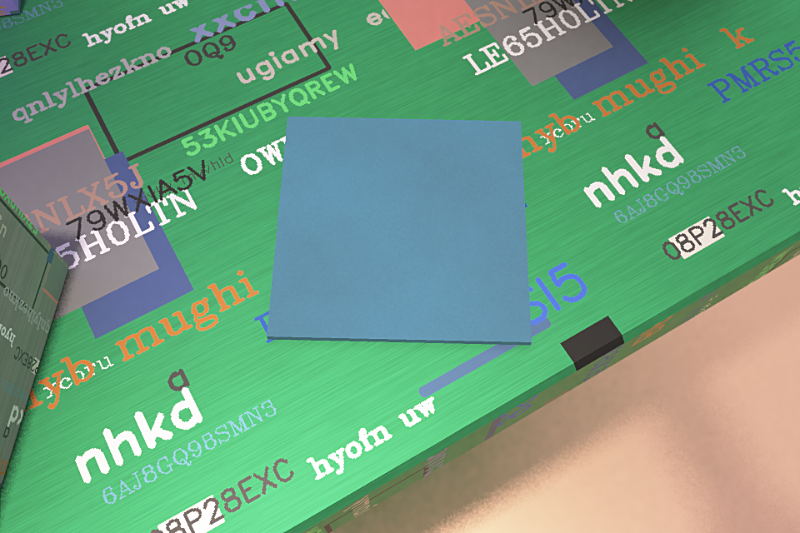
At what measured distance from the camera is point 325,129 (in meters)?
0.251

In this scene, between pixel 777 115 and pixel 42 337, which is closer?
pixel 42 337

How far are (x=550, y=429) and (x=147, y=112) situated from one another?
914 mm

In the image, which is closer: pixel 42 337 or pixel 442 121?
pixel 42 337

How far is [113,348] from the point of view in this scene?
22.3 centimetres

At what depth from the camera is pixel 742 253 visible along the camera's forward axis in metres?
0.237

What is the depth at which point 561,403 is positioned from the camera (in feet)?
3.607

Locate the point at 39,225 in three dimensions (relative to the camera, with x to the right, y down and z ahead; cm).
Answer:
(-10.6, -1.2, 23.9)

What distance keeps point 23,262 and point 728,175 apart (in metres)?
0.202

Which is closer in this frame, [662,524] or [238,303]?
[238,303]

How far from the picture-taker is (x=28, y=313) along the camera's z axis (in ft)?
0.696

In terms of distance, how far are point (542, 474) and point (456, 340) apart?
891mm

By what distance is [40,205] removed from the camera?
0.242 meters

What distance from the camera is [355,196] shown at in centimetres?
24.1

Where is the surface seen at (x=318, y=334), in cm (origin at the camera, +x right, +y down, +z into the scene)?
(-2.2, 1.9, 22.3)

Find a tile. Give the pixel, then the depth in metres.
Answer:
[401, 232], 0.236 metres

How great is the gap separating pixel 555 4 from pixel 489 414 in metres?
0.144

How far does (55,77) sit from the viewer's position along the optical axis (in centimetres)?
26.2
